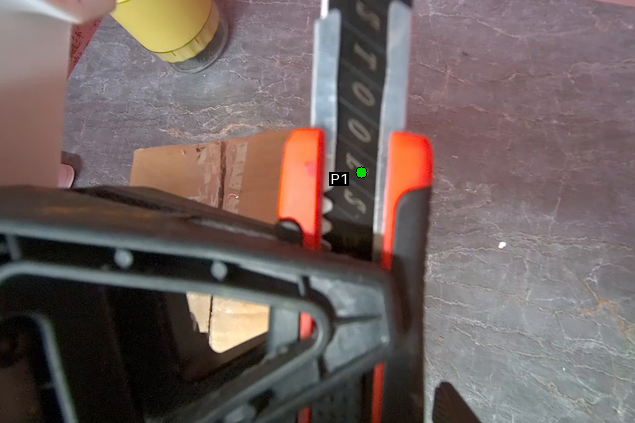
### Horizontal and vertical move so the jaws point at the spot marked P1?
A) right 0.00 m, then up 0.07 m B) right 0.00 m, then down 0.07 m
A)

